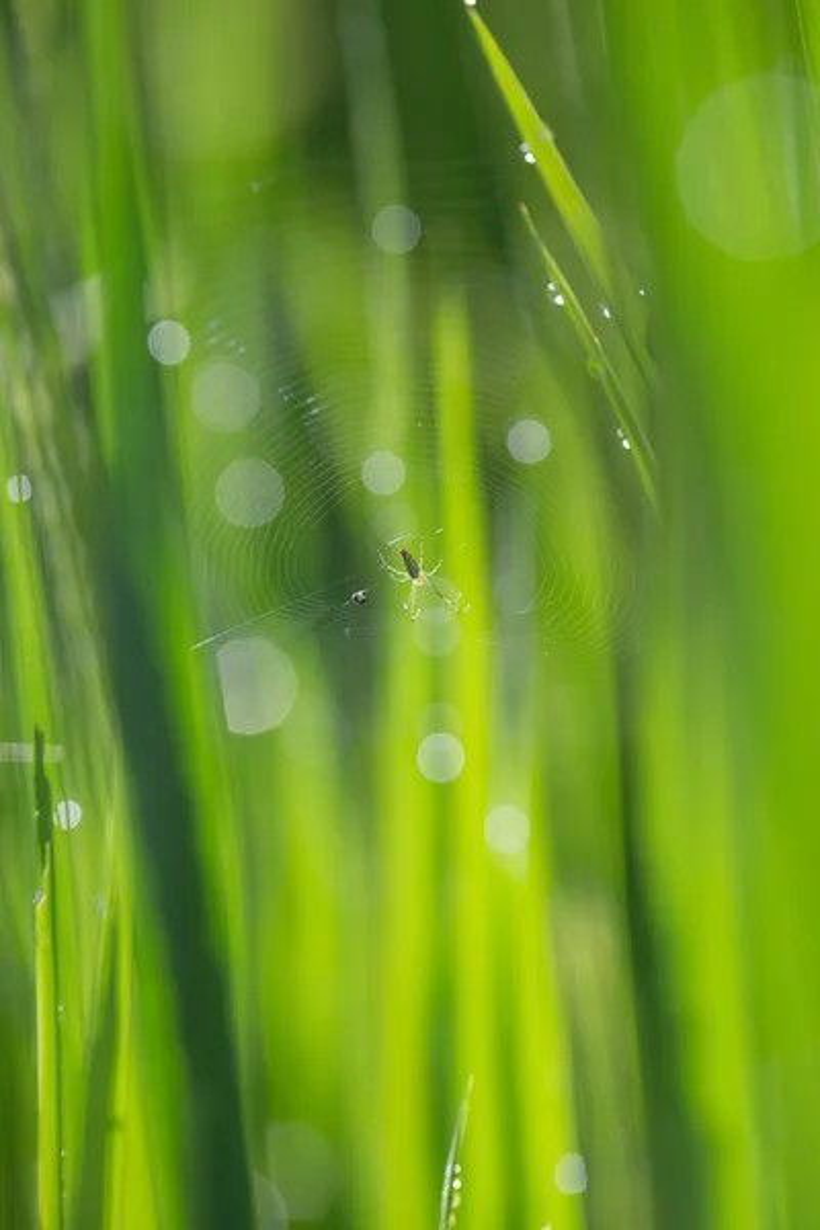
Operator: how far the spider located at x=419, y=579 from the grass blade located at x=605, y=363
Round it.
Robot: 2 inches
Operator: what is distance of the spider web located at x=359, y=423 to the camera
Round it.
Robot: 14 inches
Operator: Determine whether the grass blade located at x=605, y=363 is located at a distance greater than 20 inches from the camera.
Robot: No
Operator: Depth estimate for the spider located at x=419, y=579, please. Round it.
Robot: 14 inches
